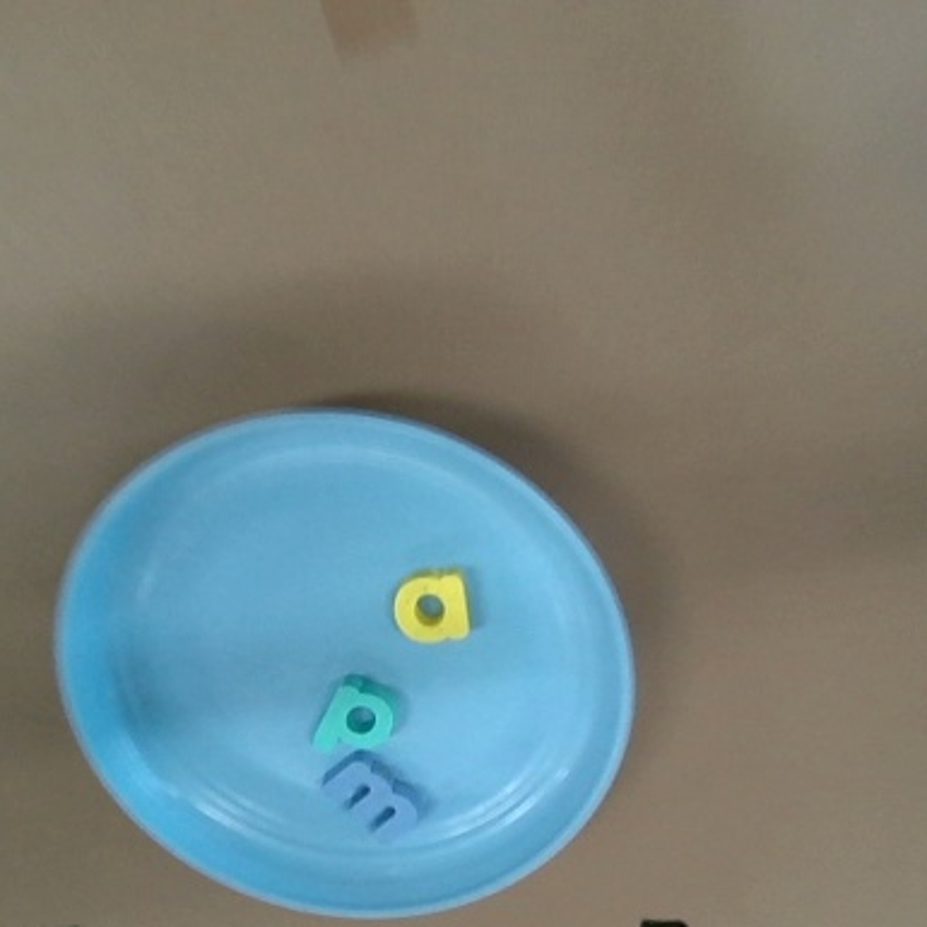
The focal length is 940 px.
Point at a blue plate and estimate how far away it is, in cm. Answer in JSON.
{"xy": [234, 579], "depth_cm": 32.6}
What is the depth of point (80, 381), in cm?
30.7
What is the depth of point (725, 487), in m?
0.305
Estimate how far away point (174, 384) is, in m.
0.305
